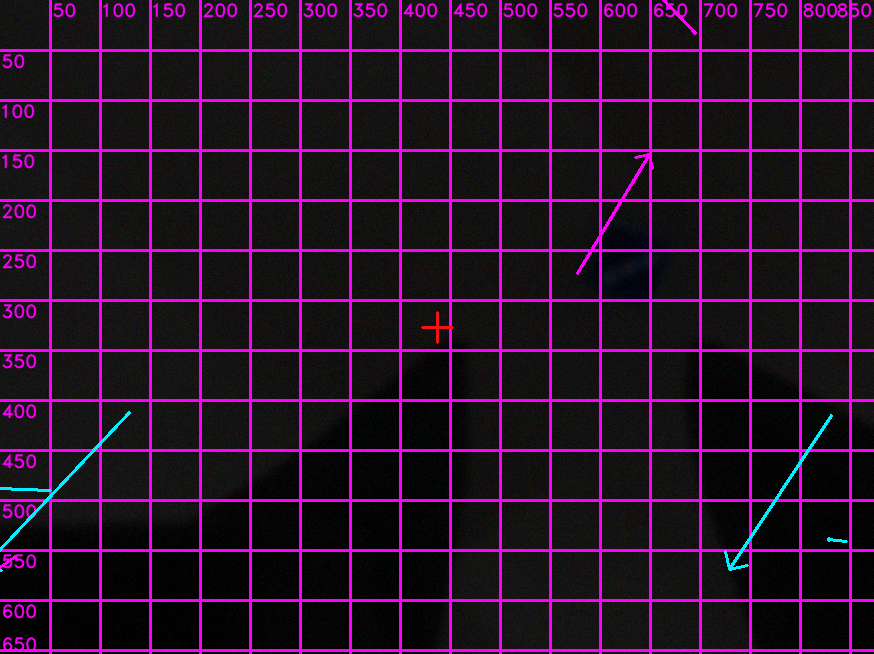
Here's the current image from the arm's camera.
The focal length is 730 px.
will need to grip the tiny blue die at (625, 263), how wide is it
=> Around 0.015 meters.
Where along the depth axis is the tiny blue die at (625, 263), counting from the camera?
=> Around 0.148 meters.
